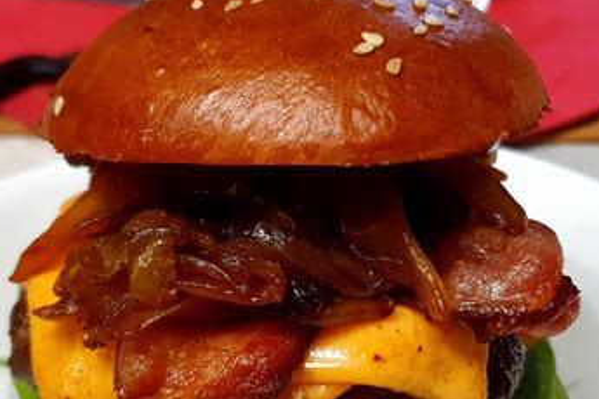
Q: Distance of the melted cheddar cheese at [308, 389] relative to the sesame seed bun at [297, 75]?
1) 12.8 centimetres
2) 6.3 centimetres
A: 2
